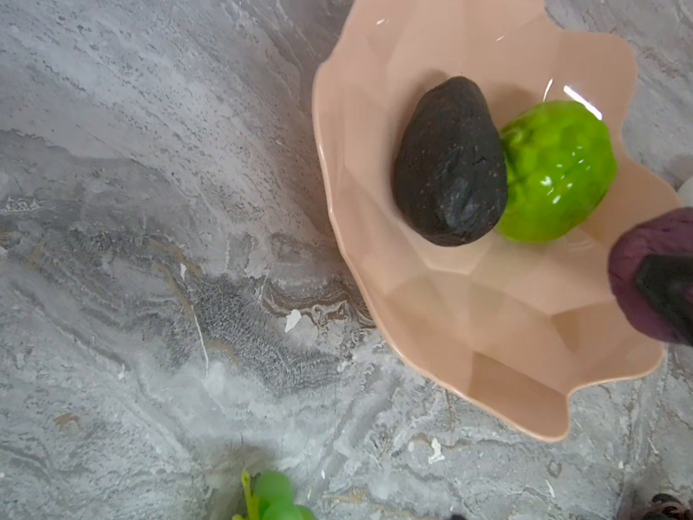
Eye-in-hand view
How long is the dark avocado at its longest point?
It's about 0.080 metres long.
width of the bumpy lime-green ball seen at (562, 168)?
I'd estimate 0.059 metres.
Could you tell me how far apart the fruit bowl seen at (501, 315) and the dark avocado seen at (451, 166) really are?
Close to 0.102 metres.
